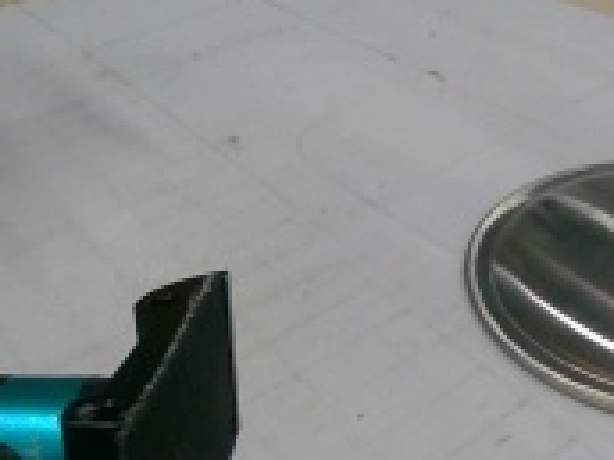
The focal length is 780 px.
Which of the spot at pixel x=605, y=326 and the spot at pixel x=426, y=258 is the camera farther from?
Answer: spot at pixel x=426, y=258
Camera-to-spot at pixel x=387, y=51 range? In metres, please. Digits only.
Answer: 0.464
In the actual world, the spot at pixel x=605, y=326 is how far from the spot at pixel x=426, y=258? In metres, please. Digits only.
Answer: 0.076
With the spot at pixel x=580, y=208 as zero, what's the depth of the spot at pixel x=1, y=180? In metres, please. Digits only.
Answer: 0.091
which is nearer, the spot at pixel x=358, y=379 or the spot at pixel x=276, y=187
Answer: spot at pixel x=358, y=379
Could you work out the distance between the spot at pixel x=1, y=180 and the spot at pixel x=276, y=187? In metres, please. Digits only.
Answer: 0.139
